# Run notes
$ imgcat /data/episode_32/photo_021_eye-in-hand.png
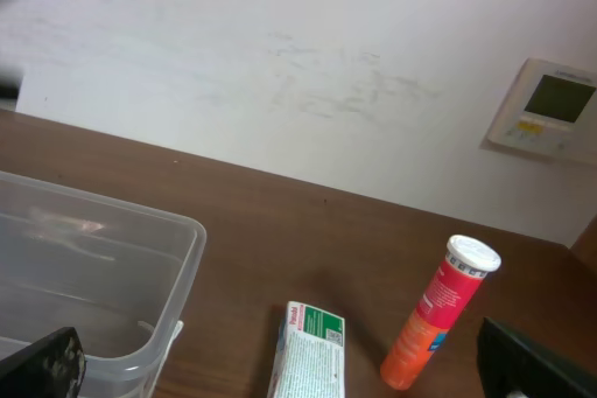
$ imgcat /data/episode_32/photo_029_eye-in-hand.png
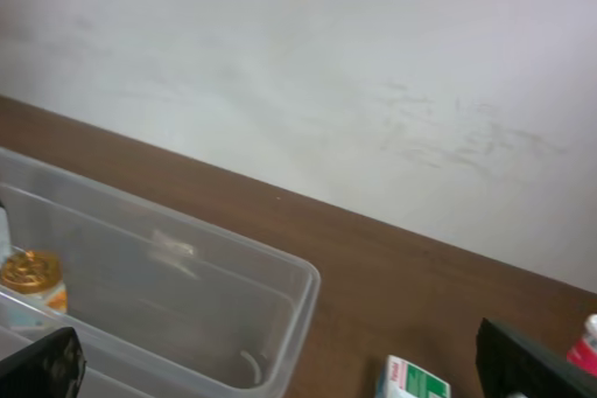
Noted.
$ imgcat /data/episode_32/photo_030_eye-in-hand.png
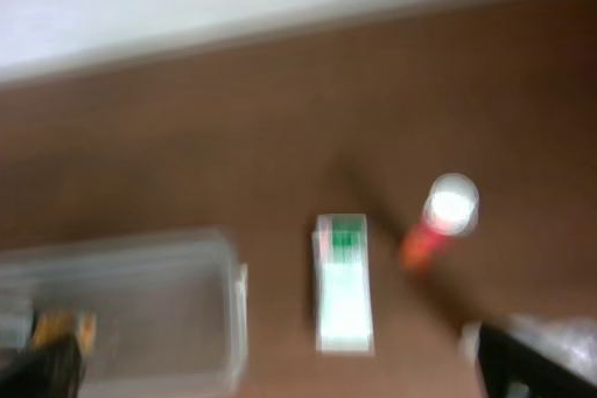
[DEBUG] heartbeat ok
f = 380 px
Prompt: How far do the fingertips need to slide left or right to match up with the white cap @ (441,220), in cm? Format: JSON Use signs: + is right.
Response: {"right_cm": 13.2}

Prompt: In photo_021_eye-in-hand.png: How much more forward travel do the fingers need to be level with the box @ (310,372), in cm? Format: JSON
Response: {"result_cm": 12.1}

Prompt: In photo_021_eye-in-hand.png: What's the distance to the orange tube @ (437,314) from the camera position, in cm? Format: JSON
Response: {"result_cm": 26.8}

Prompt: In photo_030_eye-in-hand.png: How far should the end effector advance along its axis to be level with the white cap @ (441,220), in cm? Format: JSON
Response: {"result_cm": 18.6}

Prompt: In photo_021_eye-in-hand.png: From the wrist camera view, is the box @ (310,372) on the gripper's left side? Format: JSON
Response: {"result": false}

